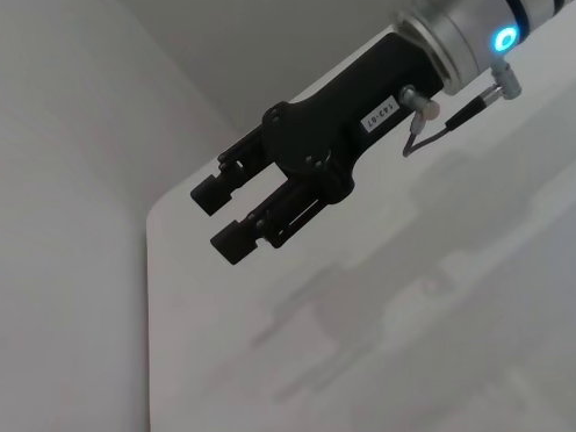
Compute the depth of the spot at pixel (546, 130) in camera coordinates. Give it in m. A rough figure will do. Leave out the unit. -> 0.50
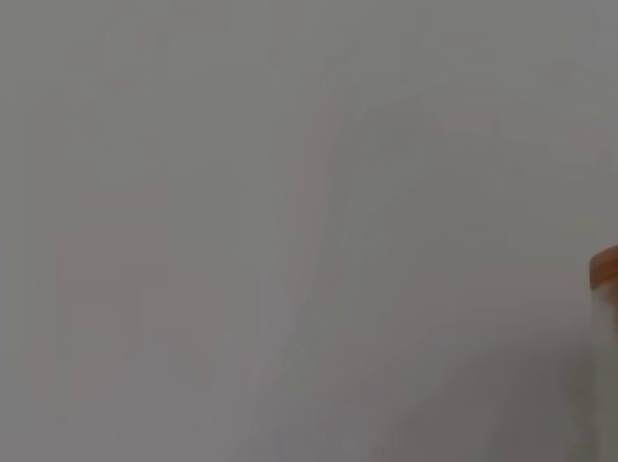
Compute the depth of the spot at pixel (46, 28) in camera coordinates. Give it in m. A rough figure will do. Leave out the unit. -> 0.48
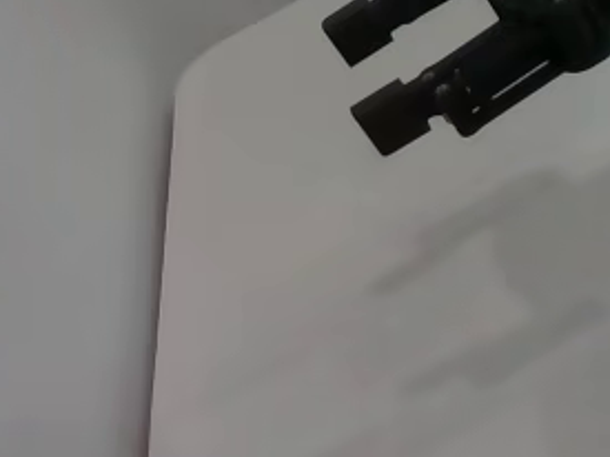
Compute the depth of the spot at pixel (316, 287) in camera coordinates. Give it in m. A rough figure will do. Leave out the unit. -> 0.60
